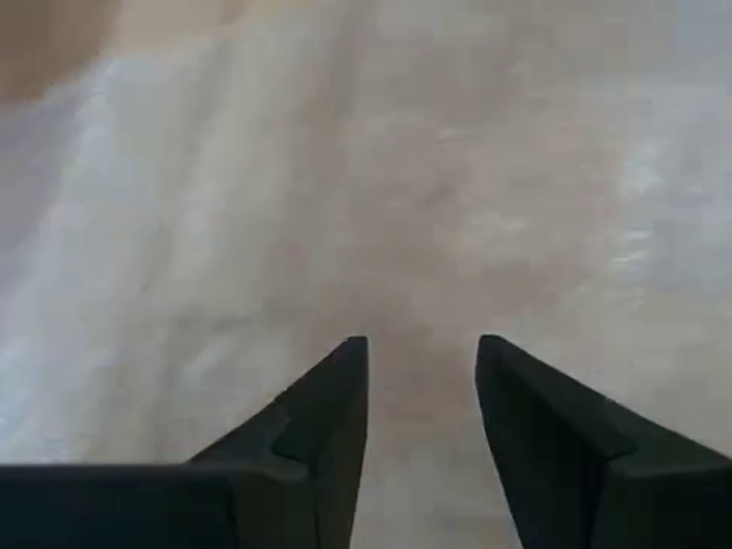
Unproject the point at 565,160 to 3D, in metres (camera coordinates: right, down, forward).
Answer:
(0.056, -0.032, 0.137)

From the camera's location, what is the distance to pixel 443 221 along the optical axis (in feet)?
0.45

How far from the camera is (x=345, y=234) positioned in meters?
0.14

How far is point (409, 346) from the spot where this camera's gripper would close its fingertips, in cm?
2.4

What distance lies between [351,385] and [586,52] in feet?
0.41

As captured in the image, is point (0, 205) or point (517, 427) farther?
point (0, 205)

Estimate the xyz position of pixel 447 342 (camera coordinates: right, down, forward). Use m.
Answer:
(0.022, 0.018, 0.132)

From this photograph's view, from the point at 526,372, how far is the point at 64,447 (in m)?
0.12

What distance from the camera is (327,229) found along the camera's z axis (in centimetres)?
14.0

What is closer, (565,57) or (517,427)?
(517,427)

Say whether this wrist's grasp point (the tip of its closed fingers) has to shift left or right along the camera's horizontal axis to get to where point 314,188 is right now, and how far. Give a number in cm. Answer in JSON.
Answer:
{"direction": "left", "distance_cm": 2.9}

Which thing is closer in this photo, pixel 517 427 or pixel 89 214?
pixel 517 427

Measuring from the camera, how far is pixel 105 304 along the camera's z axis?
143 millimetres

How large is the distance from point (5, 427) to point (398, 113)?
0.14m

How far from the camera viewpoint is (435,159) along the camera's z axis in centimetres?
14.1

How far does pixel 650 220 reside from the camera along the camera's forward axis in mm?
132

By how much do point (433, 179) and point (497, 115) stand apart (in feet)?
0.09

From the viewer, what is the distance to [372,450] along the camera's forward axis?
0.422ft

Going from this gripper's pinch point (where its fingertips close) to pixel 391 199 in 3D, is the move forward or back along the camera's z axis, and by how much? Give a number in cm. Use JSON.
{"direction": "forward", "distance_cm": 3.1}

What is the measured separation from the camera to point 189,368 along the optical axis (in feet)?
0.45

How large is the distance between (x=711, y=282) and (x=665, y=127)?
1.78 inches

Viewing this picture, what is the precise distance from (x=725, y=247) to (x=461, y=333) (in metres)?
0.07

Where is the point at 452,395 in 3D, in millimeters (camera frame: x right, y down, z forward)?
(23, 32, 129)

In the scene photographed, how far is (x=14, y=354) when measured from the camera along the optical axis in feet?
0.47

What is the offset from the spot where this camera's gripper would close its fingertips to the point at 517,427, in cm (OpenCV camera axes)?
(1.1, 0.7, -2.7)
